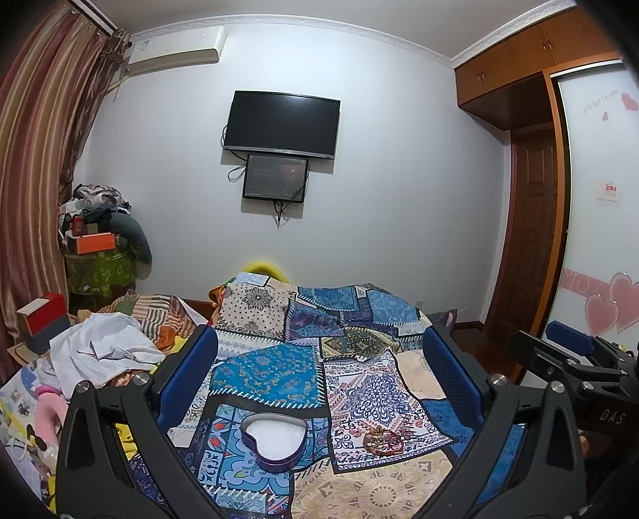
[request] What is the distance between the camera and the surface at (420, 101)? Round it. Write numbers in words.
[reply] five feet
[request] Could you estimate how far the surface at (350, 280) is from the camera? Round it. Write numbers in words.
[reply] six feet
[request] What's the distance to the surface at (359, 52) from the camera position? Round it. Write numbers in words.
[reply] five feet
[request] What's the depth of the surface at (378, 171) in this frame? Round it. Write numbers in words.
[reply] five feet
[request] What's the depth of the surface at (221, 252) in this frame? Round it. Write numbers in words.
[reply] five feet
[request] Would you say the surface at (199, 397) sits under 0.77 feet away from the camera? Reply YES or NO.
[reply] NO
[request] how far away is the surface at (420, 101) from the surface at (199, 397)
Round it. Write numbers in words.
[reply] seven feet
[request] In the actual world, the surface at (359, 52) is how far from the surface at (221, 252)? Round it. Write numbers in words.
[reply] six feet
